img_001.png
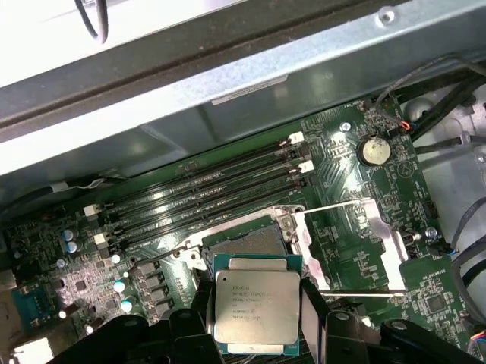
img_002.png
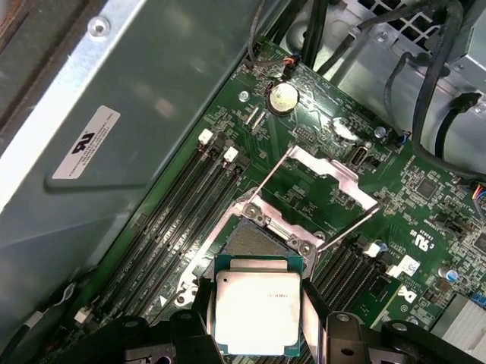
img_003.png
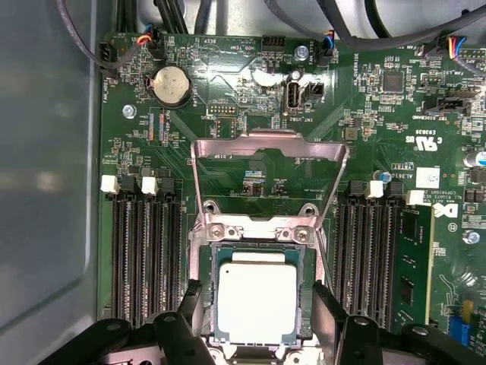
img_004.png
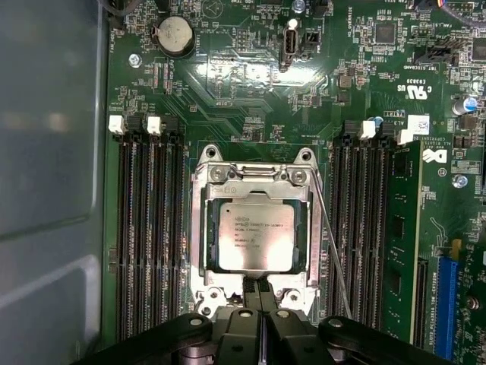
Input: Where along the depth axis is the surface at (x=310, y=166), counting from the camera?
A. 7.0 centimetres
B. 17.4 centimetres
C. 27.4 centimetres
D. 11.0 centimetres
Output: B.
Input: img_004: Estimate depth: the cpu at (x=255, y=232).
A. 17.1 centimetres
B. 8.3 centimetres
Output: A.
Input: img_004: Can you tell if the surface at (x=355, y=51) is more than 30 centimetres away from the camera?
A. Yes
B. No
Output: B.
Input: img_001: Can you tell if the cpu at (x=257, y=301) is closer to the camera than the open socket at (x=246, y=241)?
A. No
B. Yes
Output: B.
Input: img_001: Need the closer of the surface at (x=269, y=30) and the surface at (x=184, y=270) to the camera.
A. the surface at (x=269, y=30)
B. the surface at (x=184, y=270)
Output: A.
